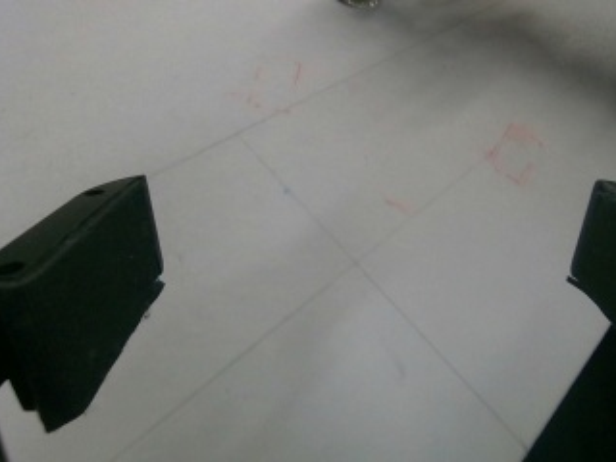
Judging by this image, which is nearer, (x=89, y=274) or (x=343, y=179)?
(x=89, y=274)

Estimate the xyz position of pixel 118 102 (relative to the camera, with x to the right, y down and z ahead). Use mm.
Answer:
(-95, -64, 216)

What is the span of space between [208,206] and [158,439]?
0.10 metres

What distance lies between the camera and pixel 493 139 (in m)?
0.25

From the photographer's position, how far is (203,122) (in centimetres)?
21.9

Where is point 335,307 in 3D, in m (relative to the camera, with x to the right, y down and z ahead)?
(0.013, 0.033, 0.183)

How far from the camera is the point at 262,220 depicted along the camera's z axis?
19.8cm

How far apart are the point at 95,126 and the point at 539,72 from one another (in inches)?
11.54

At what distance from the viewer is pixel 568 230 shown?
0.23 m

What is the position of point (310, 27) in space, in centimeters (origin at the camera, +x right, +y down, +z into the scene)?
(0.2, -13.2, 27.0)

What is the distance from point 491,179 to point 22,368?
233 millimetres

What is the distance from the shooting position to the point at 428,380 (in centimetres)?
17.4

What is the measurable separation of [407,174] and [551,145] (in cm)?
11.1

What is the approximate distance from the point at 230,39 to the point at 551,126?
0.21 metres

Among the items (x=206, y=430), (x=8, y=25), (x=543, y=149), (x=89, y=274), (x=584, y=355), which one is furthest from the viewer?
(x=543, y=149)

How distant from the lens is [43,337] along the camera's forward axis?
0.198 feet

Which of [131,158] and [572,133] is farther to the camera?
[572,133]

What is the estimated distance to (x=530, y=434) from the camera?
0.17 m

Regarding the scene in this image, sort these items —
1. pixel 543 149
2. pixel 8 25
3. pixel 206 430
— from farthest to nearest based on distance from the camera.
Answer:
pixel 543 149 → pixel 8 25 → pixel 206 430

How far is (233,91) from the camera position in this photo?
232 millimetres

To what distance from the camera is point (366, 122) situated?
239 mm

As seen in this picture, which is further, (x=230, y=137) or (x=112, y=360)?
(x=230, y=137)

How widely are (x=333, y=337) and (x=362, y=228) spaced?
0.06m
